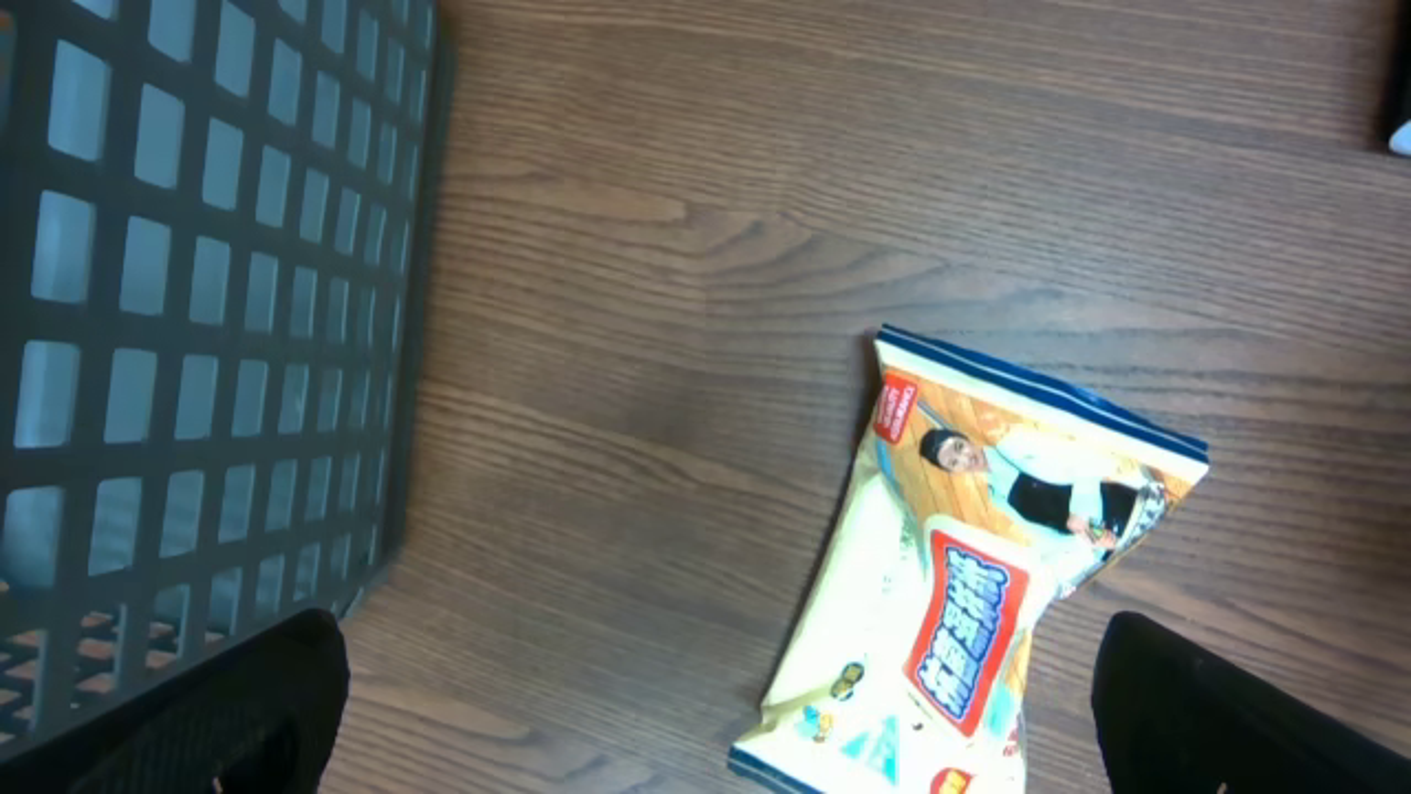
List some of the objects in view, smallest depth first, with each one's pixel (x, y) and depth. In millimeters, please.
- gray plastic basket: [214, 215]; 220 mm
- snack bag: [984, 492]; 291 mm

